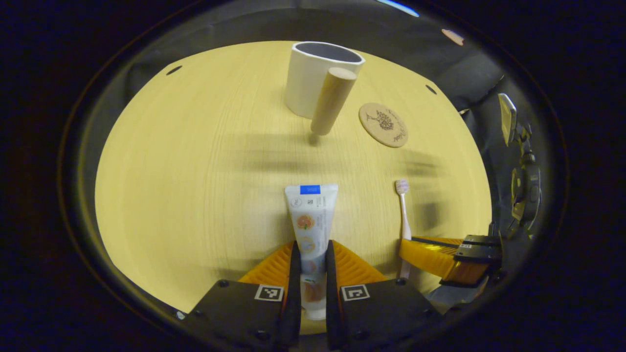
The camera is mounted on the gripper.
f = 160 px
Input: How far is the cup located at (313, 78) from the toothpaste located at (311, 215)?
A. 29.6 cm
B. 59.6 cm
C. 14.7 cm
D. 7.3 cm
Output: C
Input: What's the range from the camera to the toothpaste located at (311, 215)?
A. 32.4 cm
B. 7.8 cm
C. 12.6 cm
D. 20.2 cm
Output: C
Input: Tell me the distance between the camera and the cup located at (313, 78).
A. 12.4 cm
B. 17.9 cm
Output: A
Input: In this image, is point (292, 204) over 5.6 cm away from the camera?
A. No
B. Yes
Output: B
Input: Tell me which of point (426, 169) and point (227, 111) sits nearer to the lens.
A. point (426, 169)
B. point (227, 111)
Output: B
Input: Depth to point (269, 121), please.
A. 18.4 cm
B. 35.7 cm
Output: A
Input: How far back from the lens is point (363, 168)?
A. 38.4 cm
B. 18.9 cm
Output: B
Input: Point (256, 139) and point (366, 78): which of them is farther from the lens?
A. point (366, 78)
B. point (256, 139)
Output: A
